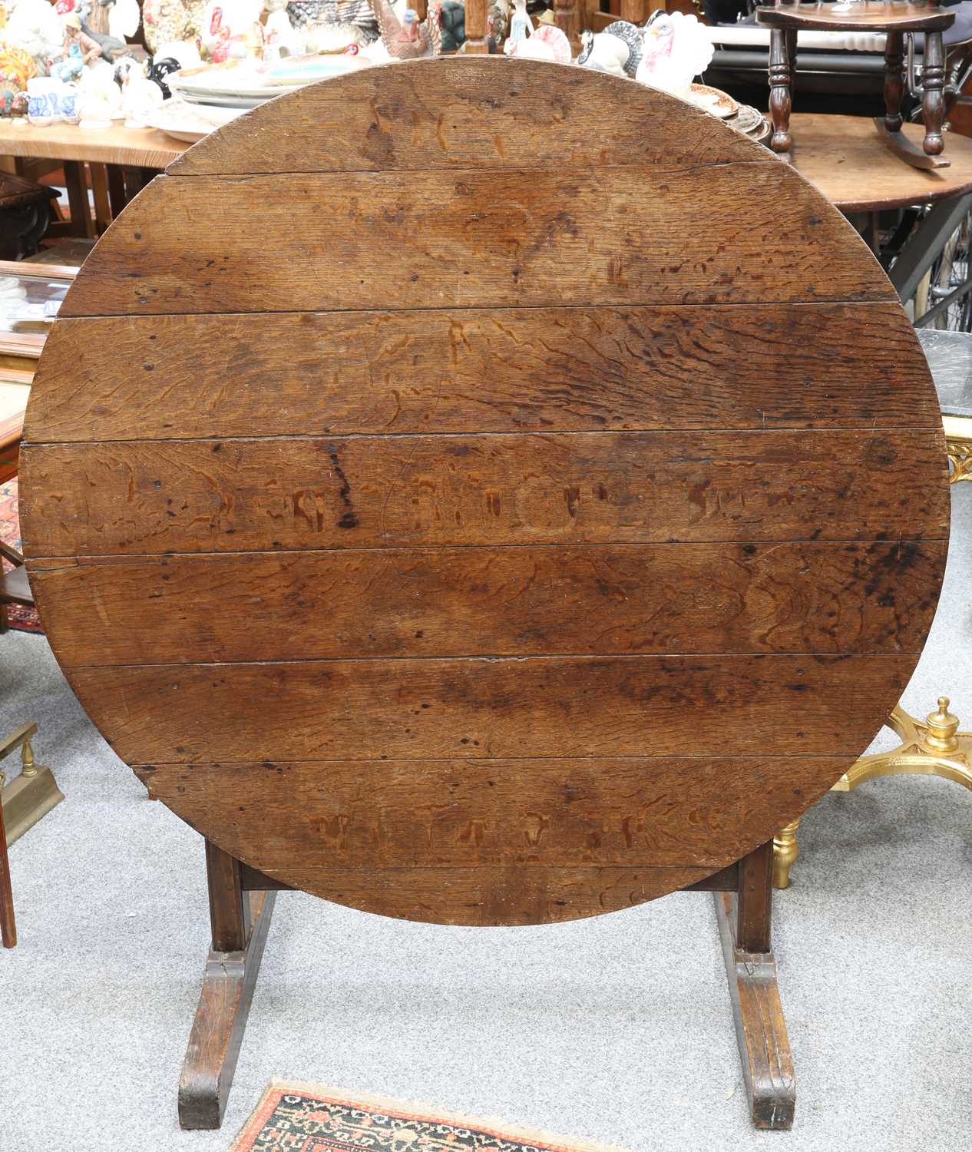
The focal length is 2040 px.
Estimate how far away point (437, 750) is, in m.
2.63
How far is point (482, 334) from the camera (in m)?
2.43
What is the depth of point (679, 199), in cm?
237.0
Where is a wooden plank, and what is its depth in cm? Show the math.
Position in the image: (477, 491)
Endpoints: (21, 504), (940, 484)
Size in the image = sqrt((940 - 21)^2 + (504 - 484)^2) = 919 px
Real size ≈ 112.0 cm
Distance = focal length * real size / size in the image = 2040 * 112.0 / 919 = 248.6 cm
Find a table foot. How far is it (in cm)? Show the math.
Position in the image: (223, 1023)
Endpoints: (190, 1127), (262, 892)
Size in the image = sqrt((262 - 190)^2 + (1127 - 892)^2) = 246 px
Real size ≈ 33.9 cm
Distance = focal length * real size / size in the image = 2040 * 33.9 / 246 = 281.1 cm
